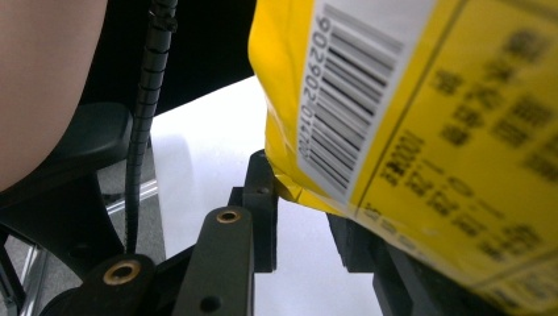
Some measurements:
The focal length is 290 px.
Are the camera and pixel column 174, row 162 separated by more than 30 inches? no
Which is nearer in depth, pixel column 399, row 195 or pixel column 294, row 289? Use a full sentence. Comparing pixel column 399, row 195 and pixel column 294, row 289, the smaller distance from the camera belongs to pixel column 399, row 195.
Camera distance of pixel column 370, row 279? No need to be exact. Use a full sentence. The distance from the camera to pixel column 370, row 279 is 8 inches.
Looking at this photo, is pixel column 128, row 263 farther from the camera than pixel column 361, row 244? no
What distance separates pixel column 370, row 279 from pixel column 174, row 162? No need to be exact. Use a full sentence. distance from pixel column 370, row 279 to pixel column 174, row 162 is roughly 9 inches
